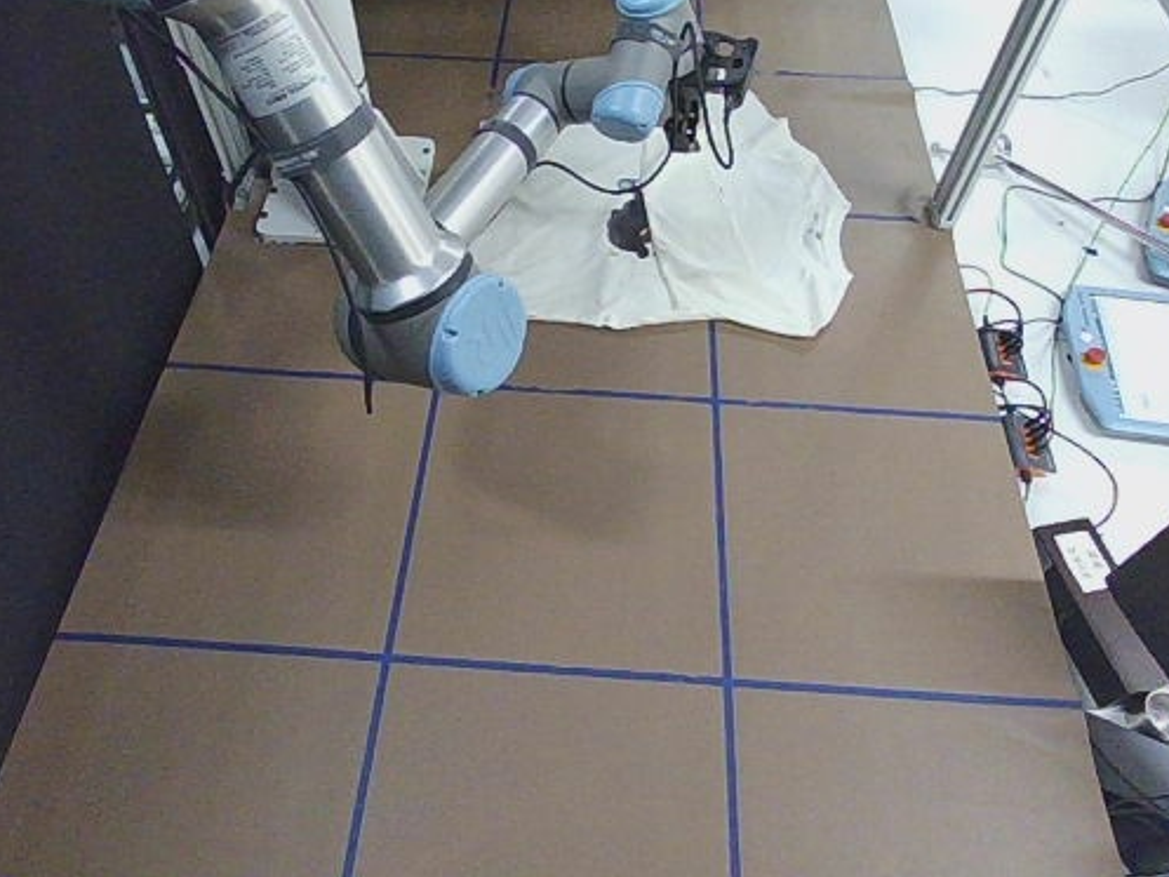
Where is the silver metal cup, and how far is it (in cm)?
(1163, 713), 106.6 cm
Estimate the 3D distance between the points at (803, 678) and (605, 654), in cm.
23.0
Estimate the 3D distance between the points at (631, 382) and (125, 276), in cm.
72.4
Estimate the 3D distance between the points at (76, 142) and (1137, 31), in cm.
218.8
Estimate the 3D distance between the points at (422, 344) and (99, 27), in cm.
68.7
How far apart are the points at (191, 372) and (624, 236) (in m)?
0.703
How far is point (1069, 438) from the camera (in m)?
1.321
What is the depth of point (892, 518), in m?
1.132
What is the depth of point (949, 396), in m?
1.245
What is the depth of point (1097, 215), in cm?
157.9
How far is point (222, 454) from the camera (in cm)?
118.5
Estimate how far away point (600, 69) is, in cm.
99.7
